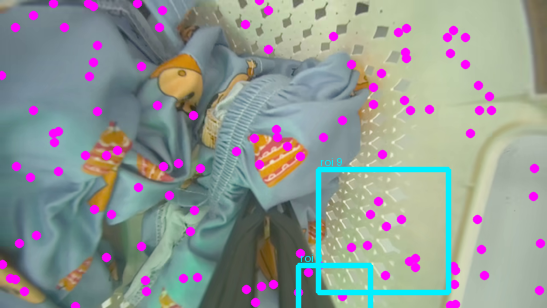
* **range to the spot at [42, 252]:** 7.8 centimetres
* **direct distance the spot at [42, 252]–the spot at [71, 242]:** 1.1 centimetres
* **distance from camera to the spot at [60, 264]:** 8.7 centimetres
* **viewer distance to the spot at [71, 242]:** 8.9 centimetres
